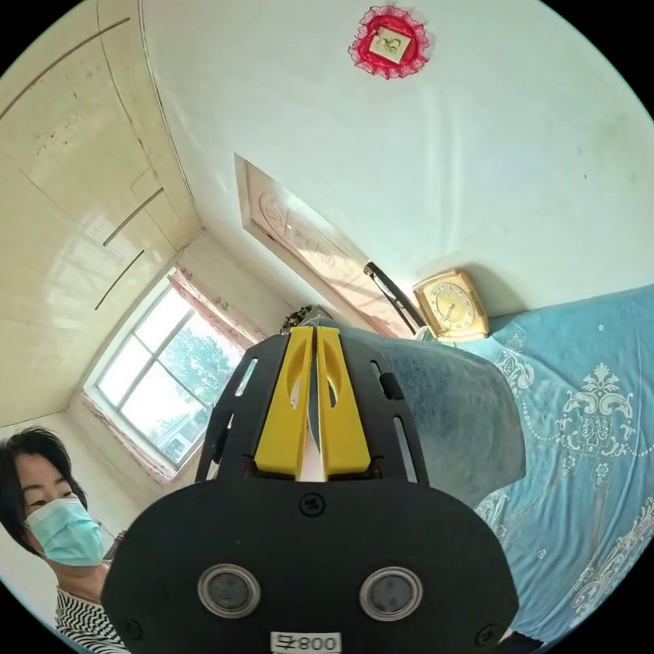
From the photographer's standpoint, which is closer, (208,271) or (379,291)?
(379,291)

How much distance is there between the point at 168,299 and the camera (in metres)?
3.117

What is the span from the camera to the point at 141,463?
251.5 centimetres

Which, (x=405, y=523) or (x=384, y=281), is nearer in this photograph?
(x=405, y=523)

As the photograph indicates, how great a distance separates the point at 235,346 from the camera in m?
3.059

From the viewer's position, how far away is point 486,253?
2.541ft

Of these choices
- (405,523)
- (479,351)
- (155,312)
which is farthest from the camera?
(155,312)

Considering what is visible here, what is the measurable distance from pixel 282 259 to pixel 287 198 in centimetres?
83.9

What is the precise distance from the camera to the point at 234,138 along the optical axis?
1012 millimetres

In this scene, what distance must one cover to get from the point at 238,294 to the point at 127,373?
2.361 metres

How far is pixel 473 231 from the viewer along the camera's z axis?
743mm

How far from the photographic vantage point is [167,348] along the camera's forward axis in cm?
305.1

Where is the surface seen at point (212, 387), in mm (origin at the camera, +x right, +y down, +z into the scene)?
(-1786, 936, 3156)

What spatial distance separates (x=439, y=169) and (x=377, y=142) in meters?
0.251

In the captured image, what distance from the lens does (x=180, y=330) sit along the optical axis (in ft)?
10.281

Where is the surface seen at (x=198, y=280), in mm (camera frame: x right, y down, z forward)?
(-1887, -696, 2936)

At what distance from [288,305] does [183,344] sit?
5.982ft

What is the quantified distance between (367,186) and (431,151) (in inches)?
14.14

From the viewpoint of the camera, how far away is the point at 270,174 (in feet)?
3.848

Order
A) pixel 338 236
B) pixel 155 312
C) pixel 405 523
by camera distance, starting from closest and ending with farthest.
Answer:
pixel 405 523 → pixel 338 236 → pixel 155 312

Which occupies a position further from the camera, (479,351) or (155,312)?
(155,312)

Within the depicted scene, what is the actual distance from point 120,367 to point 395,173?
436.9 cm

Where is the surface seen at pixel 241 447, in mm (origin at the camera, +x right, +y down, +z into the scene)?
(-26, 37, 59)
